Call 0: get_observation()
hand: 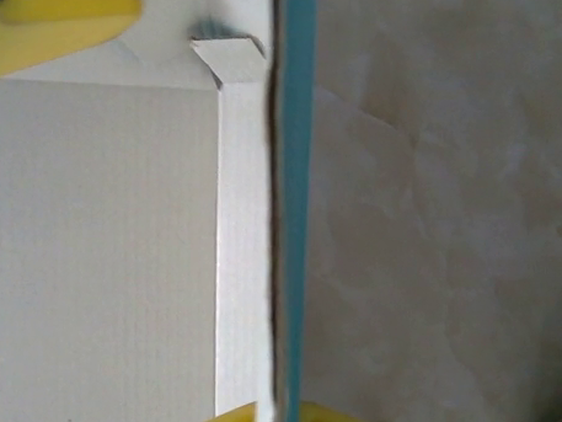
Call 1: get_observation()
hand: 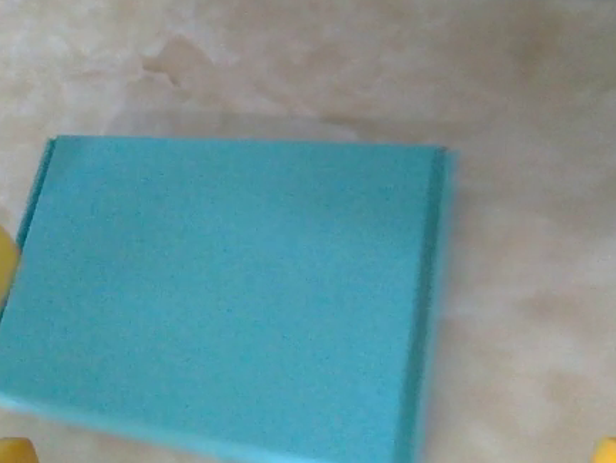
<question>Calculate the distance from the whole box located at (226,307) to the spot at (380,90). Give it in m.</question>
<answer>Roughly 0.134 m in a straight line.</answer>
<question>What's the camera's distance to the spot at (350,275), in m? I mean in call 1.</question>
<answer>Roughly 0.221 m from the viewpoint.</answer>
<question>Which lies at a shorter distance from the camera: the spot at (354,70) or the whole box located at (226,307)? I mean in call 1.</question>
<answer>The whole box located at (226,307), by the look of it.</answer>
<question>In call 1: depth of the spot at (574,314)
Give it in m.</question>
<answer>Approximately 0.223 m.</answer>
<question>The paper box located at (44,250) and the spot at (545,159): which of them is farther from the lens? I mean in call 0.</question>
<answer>The spot at (545,159) is farther.</answer>
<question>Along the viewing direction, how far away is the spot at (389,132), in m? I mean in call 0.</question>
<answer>0.225 m.</answer>
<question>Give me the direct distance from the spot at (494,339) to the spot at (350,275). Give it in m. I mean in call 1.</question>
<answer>About 0.066 m.</answer>
